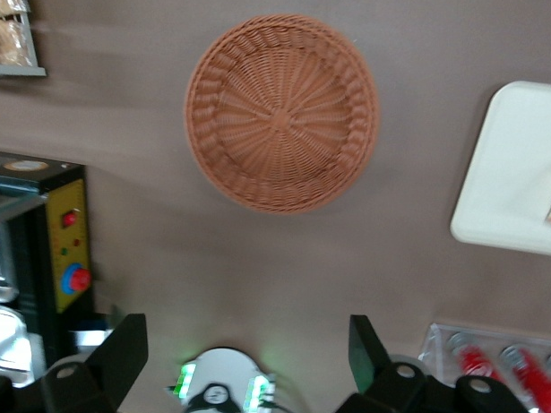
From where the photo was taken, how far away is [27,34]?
0.543m

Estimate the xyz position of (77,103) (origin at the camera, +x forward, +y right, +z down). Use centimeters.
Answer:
(59.9, -34.2, -17.8)

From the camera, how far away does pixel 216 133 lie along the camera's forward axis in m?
0.576

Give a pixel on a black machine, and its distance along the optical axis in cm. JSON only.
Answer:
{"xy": [41, 231], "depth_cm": 55.1}

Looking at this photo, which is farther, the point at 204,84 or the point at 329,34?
the point at 204,84

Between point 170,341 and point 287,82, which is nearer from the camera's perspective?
point 287,82

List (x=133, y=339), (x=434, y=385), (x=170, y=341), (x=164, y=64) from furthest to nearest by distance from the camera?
(x=170, y=341) → (x=164, y=64) → (x=133, y=339) → (x=434, y=385)

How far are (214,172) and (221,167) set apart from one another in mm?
17

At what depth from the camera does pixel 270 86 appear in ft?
1.800

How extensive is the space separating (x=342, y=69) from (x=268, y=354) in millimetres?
580

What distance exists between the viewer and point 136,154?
62.1 cm

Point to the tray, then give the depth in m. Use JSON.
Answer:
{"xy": [516, 168], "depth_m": 0.564}

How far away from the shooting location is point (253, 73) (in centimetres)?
54.4

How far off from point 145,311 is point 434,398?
73.3cm

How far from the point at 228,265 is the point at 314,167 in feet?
0.843

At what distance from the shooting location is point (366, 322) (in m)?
0.138

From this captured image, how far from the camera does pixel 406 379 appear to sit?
0.100 metres

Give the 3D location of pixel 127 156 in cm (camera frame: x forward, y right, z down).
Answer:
(62.4, -26.5, -9.0)

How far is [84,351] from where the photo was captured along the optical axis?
68.4 centimetres

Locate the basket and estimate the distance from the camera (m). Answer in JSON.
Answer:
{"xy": [282, 112], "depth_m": 0.559}
